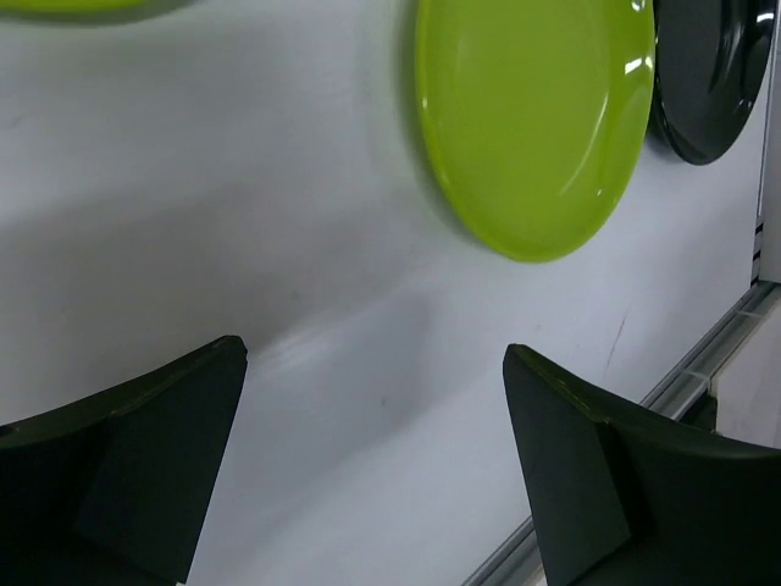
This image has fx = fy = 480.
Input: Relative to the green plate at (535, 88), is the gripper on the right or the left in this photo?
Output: left
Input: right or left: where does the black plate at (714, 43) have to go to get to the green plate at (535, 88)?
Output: left
